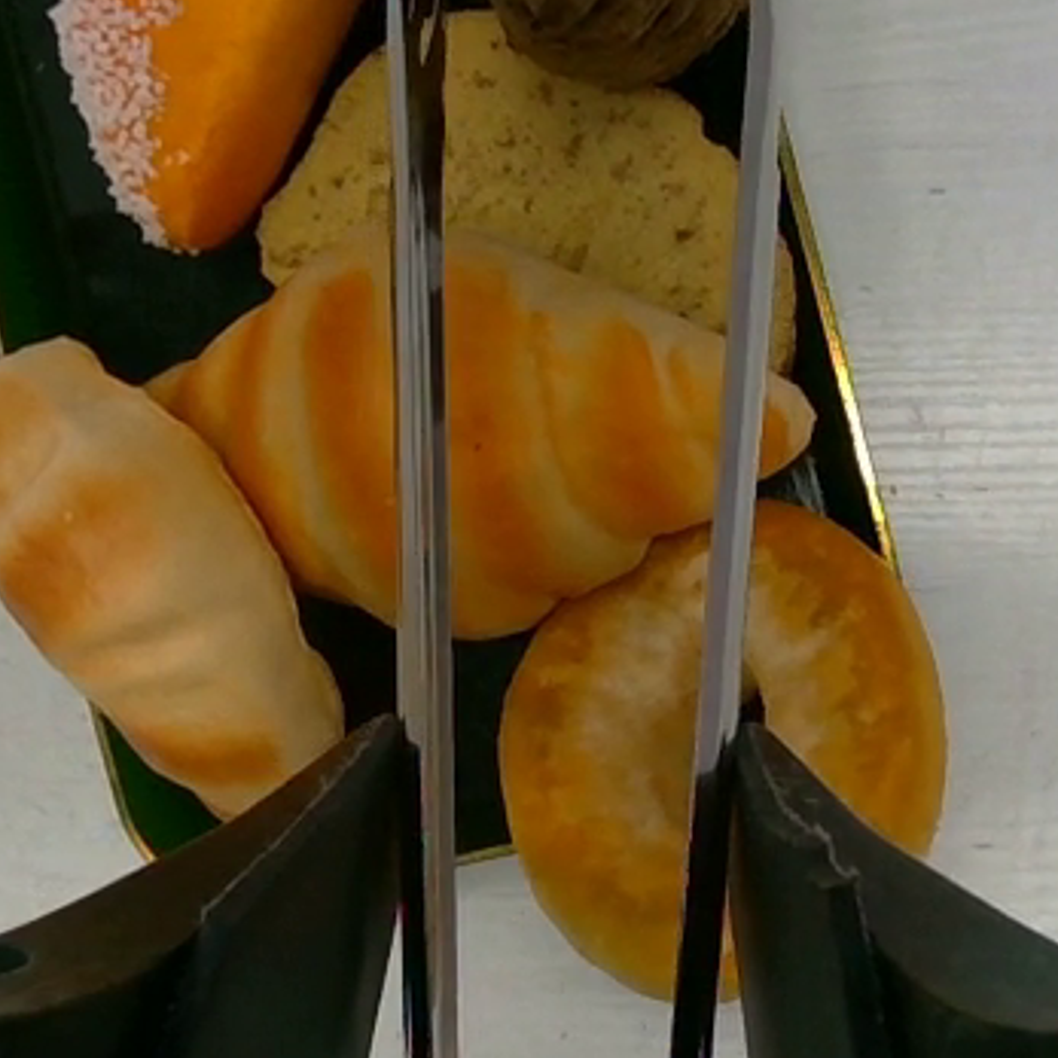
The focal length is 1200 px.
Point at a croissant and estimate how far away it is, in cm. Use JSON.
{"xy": [132, 559], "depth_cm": 20.7}
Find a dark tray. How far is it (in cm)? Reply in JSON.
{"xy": [62, 266], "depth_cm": 28.6}
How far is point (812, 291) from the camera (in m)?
0.24
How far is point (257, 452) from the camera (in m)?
0.21
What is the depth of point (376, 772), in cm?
13.1
